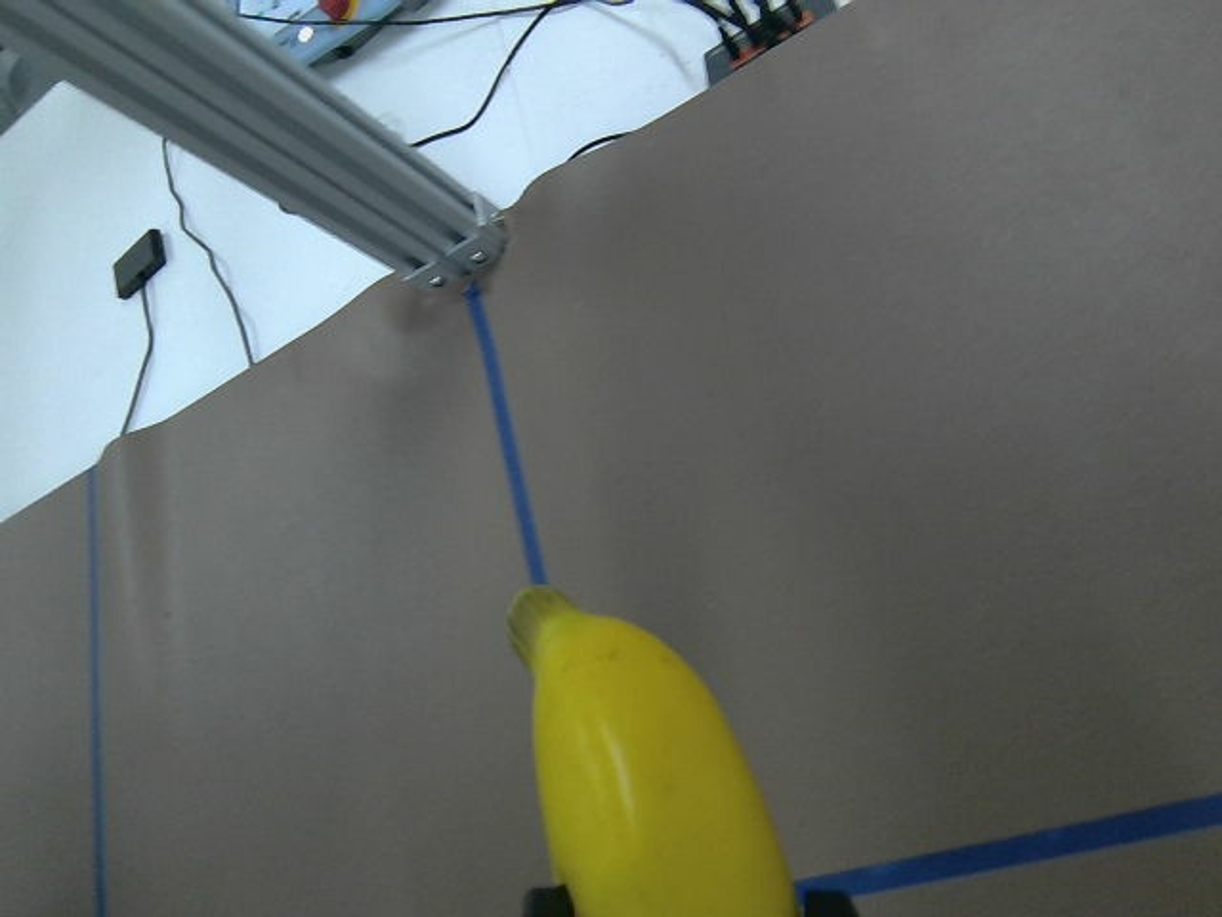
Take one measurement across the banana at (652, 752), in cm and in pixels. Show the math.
Actual size ~ 3.6 cm
Opposite edges: (537, 774), (735, 738)
Apparent size = sqrt((735 - 537)**2 + (774 - 738)**2) = 201 px
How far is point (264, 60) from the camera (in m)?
0.39
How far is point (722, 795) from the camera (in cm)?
14.2
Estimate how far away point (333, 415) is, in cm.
57.9
